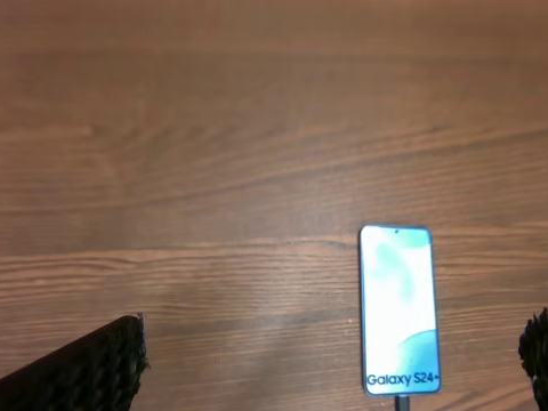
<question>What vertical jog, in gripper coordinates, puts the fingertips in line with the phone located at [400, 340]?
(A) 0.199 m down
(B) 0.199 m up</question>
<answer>(A)</answer>
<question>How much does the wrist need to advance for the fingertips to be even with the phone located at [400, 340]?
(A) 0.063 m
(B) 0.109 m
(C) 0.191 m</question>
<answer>(C)</answer>
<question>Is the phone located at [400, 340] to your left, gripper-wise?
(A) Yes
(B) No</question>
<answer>(B)</answer>
